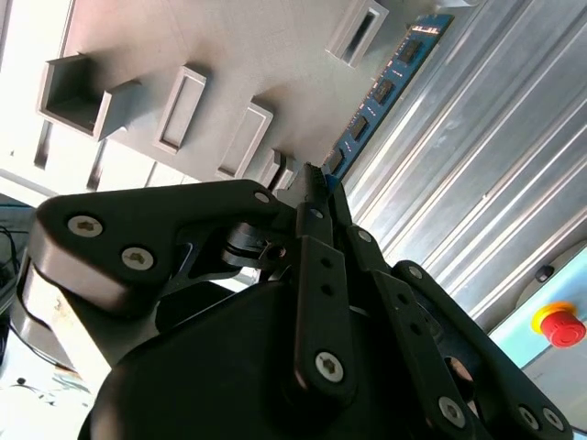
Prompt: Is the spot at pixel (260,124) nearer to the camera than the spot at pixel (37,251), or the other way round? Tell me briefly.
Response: The spot at pixel (37,251), it seems.

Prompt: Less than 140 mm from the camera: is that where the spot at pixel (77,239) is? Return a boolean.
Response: true

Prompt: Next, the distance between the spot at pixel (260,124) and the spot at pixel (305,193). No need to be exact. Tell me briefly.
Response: Around 117 mm, point to point.

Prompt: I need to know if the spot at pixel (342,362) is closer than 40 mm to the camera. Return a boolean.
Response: false

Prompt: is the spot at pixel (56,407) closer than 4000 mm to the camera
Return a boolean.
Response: true

